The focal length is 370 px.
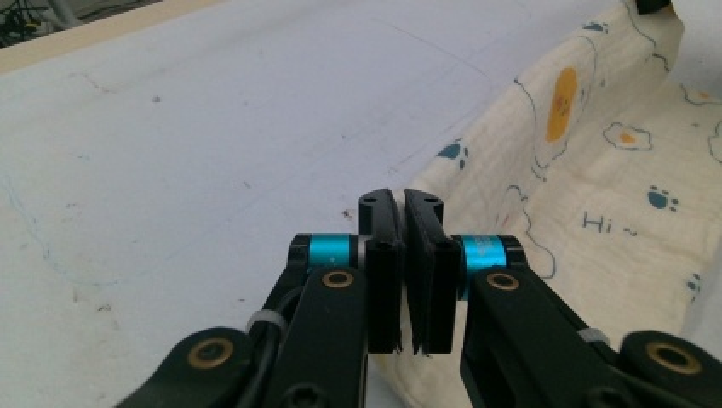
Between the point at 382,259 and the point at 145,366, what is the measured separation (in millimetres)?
120

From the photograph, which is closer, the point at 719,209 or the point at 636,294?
the point at 636,294

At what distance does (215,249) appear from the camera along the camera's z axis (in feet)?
0.580

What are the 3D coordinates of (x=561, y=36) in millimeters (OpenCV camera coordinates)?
(174, -147, 320)

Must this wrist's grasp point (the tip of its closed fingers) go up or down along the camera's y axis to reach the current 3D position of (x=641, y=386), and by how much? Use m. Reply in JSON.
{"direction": "down", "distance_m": 0.018}

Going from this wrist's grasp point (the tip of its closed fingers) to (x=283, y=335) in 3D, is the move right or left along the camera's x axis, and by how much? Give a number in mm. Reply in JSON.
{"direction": "left", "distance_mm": 23}

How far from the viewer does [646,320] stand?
0.164 meters

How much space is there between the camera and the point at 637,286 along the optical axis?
6.87 inches

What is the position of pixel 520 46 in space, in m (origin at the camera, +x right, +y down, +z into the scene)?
(0.132, -0.131, 0.306)

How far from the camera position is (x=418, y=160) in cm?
21.9

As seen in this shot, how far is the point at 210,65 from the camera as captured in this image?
0.269 metres

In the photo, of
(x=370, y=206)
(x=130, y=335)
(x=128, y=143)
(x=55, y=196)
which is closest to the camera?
(x=370, y=206)

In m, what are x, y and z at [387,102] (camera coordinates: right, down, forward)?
(0.018, -0.069, 0.252)

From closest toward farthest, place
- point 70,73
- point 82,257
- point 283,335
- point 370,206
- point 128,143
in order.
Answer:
point 283,335, point 370,206, point 82,257, point 128,143, point 70,73

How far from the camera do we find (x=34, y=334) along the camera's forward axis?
149 mm

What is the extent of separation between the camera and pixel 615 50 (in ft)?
0.727

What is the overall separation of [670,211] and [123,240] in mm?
288

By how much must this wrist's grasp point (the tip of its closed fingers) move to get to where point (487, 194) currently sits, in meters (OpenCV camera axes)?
(0.047, -0.012, 0.052)

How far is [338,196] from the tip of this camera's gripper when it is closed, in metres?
0.090

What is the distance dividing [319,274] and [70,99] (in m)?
0.259

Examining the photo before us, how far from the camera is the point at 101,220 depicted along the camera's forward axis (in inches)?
7.23

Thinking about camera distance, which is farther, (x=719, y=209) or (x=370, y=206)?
(x=719, y=209)

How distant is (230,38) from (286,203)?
0.178 m

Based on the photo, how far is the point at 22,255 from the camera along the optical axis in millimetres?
170

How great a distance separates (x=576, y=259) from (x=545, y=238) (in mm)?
17

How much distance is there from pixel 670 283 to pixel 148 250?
25.0 centimetres

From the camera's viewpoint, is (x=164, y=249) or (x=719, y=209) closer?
(x=164, y=249)
